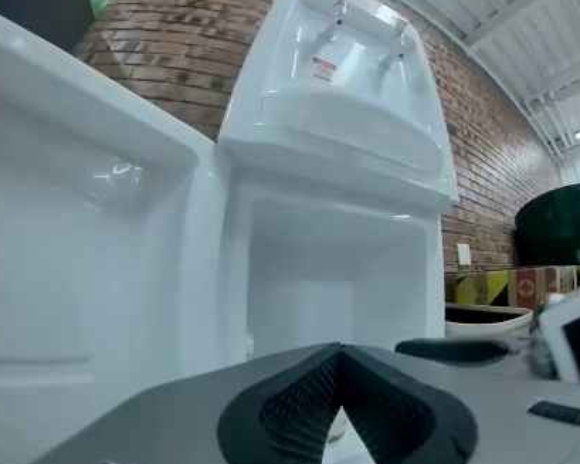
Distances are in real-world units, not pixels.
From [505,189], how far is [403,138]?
167.1 centimetres

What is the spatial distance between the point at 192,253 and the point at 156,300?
4.5cm

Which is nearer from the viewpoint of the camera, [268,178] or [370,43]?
[268,178]

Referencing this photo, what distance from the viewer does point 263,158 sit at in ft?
0.645

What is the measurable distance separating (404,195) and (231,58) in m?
0.785

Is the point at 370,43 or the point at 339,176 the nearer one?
the point at 339,176

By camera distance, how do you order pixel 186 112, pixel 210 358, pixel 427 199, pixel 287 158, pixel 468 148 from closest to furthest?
pixel 210 358
pixel 287 158
pixel 427 199
pixel 186 112
pixel 468 148

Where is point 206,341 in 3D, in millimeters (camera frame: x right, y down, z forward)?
(-67, 83, 158)

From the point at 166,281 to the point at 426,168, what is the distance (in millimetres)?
294

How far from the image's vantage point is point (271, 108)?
189 mm

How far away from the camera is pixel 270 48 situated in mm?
208

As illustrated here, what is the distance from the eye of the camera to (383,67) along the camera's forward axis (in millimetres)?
316

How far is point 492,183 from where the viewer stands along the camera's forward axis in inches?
39.02

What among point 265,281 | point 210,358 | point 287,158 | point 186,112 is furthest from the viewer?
point 186,112

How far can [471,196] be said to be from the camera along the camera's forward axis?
90.0 cm

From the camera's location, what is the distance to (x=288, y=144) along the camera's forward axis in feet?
0.619

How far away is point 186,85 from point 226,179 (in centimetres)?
63.4

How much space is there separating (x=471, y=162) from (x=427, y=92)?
3.566 feet

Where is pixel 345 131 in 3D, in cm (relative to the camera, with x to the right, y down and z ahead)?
(5.1, -10.1, 19.5)

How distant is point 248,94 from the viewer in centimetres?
19.0

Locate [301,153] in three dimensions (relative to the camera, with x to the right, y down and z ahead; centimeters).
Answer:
(0.9, -7.2, 19.3)

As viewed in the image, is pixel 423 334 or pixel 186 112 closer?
pixel 423 334

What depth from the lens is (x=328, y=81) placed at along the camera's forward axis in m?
0.277
